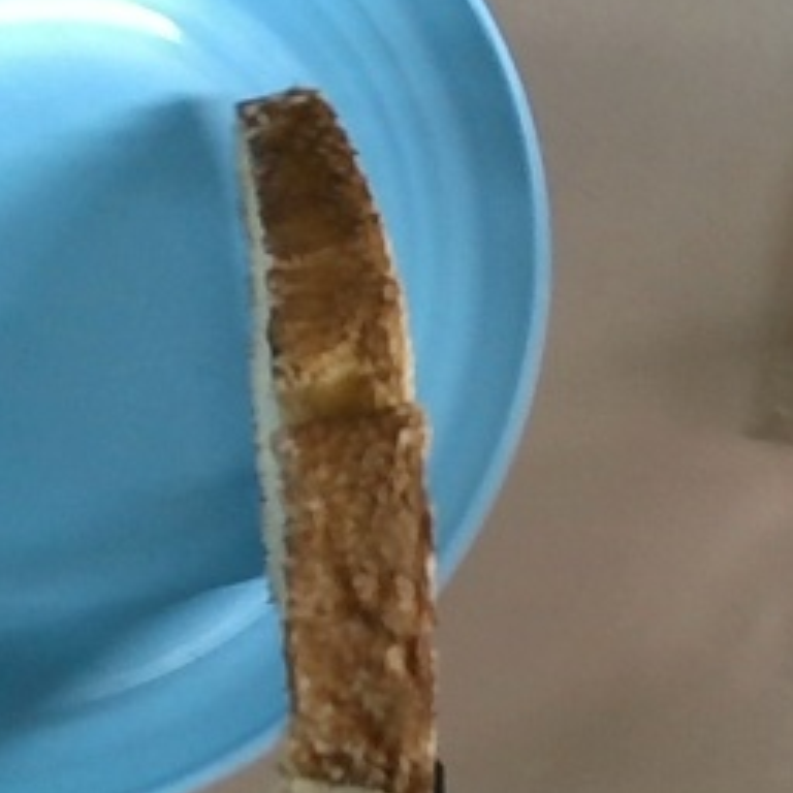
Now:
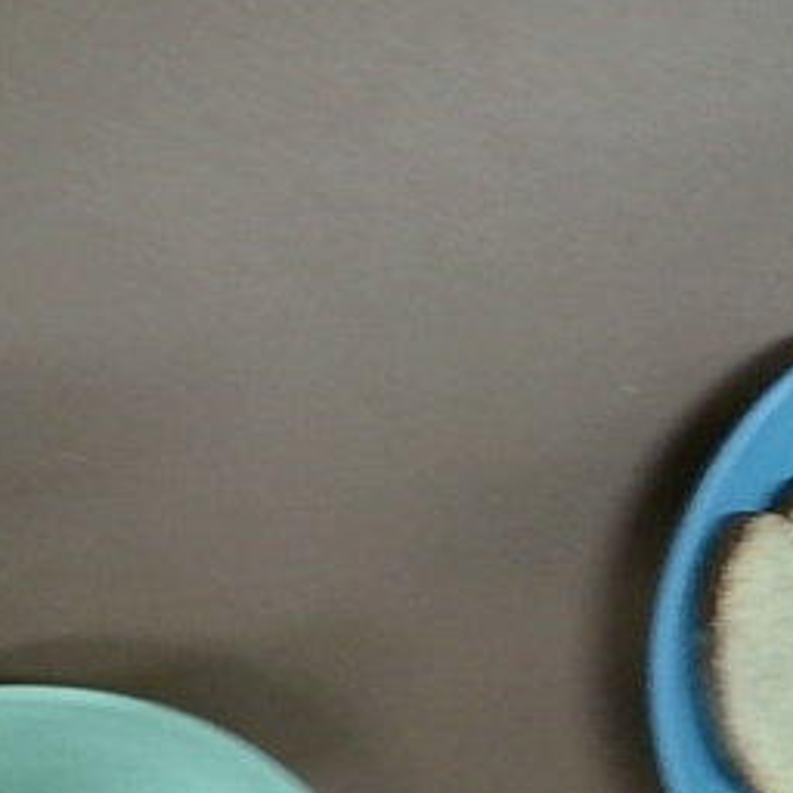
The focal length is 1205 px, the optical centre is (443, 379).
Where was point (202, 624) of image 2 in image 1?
out of view
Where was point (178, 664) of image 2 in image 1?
out of view
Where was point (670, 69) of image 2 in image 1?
out of view
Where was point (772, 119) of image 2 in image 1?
out of view
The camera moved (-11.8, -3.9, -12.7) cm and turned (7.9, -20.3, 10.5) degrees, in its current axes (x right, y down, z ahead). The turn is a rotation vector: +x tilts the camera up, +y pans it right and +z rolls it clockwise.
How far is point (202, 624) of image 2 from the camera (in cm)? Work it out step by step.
Match in image 1: out of view, so can't triangulate
Depth ≈ 30.9 cm
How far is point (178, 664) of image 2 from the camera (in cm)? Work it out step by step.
Match in image 1: out of view, so can't triangulate
Depth ≈ 30.8 cm
